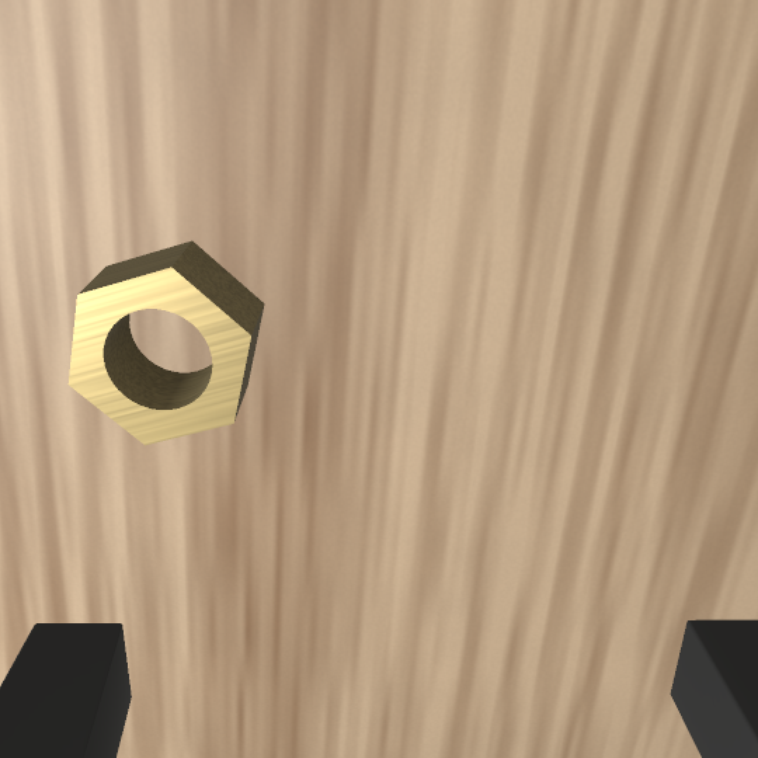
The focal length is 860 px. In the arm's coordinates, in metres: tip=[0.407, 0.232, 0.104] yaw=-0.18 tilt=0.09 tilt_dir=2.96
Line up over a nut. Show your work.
Nut: at (139, 379)
Spot straight below the gripper: (401, 368)
Gap right in the image: about -0.052 m
Gap up in the image: about 0.000 m
Image right, in the arm's axes = (cos(yaw), sin(yaw)) = (cos(-0.18), sin(-0.18)) = (0.984, -0.179)
Image up, in the arm's axes = (-sin(yaw), cos(yaw)) = (0.179, 0.984)
Move = gap right * image right + gap up * image up = -0.052 * (0.984, -0.179) + 0.000 * (0.179, 0.984) = (-0.051, 0.009) m
Target = tip + move = (0.407, 0.232) + (-0.051, 0.009) = (0.356, 0.241) m
Length of the move = sqrt((-0.051)^2 + 0.009^2) = 0.052 m
Lined up to begin with (within 0.02 m)? 0.052 >= 0.02, so no
